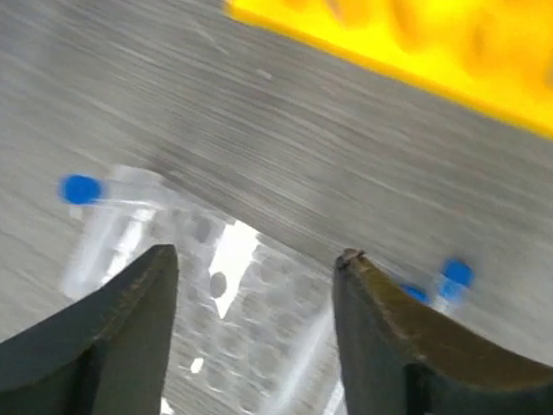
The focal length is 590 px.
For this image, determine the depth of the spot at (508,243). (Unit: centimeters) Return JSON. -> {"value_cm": 27.3}
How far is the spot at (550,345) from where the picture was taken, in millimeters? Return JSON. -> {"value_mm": 266}
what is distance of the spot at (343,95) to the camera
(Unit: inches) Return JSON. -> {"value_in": 11.8}
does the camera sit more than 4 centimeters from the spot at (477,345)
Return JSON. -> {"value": true}
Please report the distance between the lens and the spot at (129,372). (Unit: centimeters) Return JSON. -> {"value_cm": 9.9}
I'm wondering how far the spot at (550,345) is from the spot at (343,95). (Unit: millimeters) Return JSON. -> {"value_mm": 152}
